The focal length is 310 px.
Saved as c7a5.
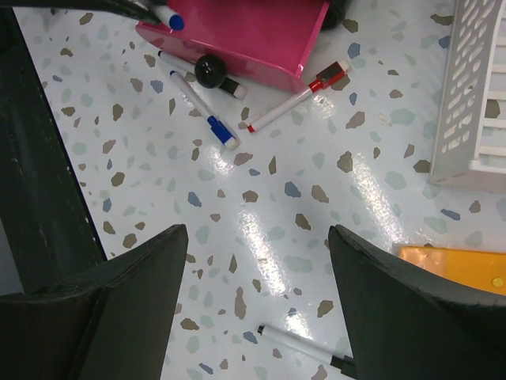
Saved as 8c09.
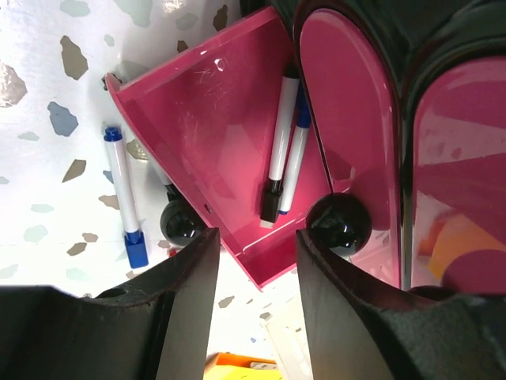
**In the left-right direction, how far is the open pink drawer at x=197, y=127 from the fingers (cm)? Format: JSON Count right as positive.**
{"right_cm": -3.4}

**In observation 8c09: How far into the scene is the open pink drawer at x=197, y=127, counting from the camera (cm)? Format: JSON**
{"answer_cm": 17.8}

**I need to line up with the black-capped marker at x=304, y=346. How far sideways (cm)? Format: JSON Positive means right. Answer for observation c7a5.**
{"right_cm": 4.4}

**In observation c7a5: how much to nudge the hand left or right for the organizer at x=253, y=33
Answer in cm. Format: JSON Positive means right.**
{"right_cm": -0.5}

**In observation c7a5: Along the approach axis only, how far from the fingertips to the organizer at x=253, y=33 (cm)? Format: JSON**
{"answer_cm": 23.6}

